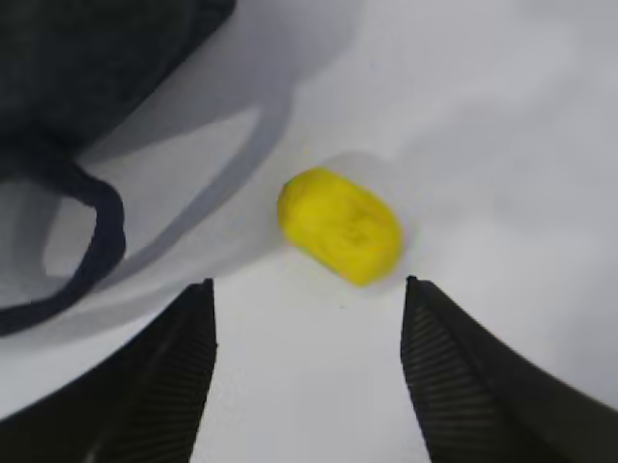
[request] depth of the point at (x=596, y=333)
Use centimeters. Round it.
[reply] around 23 centimeters
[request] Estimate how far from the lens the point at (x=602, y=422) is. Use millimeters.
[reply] around 64 millimeters
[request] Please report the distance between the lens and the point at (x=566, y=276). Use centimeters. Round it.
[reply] around 24 centimeters
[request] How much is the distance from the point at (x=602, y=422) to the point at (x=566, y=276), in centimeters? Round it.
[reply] around 19 centimeters
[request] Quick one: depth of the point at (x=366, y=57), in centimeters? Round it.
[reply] around 27 centimeters
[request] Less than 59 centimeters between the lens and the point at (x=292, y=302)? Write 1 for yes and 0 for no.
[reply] 1
